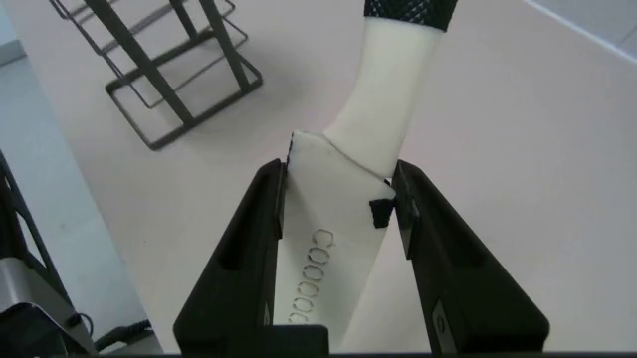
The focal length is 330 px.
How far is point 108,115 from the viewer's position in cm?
35.8

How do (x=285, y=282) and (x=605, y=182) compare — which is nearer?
(x=285, y=282)

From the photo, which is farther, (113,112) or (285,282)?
(113,112)

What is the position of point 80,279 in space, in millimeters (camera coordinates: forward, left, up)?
(976, 712, -305)

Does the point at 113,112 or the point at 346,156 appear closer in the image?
the point at 346,156

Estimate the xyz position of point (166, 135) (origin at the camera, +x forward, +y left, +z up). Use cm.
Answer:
(33.0, 15.2, 4.4)

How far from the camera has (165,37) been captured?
0.392 meters

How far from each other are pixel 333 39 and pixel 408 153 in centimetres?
16.0

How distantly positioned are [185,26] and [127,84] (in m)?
0.094

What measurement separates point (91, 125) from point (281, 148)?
8.69 inches

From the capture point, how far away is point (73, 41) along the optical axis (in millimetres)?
420

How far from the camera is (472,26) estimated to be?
341mm

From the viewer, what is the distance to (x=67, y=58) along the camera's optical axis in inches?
16.04

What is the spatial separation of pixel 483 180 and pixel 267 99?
0.715 ft

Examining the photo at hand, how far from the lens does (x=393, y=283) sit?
0.251 metres

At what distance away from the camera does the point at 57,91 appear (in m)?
0.385

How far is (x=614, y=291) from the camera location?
0.756 ft

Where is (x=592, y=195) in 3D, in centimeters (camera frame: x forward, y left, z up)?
(25.8, -22.1, -1.3)

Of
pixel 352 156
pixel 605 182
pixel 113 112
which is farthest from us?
pixel 113 112

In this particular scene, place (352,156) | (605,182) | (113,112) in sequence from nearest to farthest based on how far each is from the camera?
1. (352,156)
2. (605,182)
3. (113,112)

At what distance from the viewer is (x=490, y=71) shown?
0.316m

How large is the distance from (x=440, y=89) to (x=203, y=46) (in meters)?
0.268

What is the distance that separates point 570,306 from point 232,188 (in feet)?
0.922
